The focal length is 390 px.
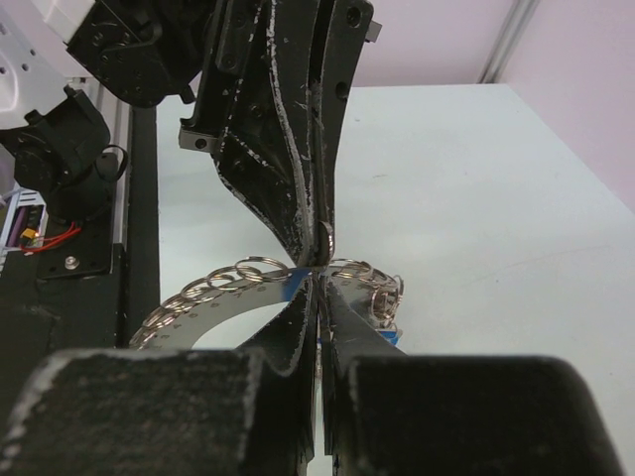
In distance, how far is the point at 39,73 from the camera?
1.139ft

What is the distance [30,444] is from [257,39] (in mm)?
172

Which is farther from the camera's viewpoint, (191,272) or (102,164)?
(102,164)

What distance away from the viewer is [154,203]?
50.7cm

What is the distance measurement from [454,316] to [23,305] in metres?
0.465

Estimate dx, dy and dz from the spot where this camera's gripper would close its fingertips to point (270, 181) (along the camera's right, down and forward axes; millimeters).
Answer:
(-23, -44, 32)

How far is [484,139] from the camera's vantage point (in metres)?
0.678

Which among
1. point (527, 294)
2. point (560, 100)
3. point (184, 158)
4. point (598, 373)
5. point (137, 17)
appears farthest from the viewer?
point (560, 100)

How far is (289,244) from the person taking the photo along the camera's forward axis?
17.1 cm

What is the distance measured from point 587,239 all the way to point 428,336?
311 mm

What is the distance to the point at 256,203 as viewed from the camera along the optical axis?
0.190 metres

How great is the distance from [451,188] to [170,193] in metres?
0.407

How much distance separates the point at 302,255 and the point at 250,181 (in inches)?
2.08

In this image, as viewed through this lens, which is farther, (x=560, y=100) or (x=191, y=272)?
(x=560, y=100)

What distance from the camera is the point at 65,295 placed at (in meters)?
0.406

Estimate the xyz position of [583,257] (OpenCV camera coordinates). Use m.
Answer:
(0.361, 0.023, 0.530)

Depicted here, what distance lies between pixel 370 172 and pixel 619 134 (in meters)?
0.395

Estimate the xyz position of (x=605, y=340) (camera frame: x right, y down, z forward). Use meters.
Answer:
(0.334, 0.118, 0.452)

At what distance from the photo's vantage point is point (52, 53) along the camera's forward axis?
61.3cm

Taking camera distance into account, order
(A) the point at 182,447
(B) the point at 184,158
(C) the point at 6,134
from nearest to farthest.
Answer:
(A) the point at 182,447, (C) the point at 6,134, (B) the point at 184,158

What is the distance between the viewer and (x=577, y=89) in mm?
656

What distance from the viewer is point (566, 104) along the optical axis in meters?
0.679

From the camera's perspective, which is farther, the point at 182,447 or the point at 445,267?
the point at 445,267

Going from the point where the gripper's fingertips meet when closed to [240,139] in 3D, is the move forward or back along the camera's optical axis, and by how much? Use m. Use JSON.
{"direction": "forward", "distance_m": 0.041}

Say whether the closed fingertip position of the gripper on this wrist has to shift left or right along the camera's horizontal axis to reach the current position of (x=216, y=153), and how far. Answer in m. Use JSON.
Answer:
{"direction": "left", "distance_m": 0.054}

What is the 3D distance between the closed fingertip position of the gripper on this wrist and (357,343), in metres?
0.067

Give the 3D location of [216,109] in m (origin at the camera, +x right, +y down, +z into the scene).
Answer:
(-0.053, -0.066, 0.194)
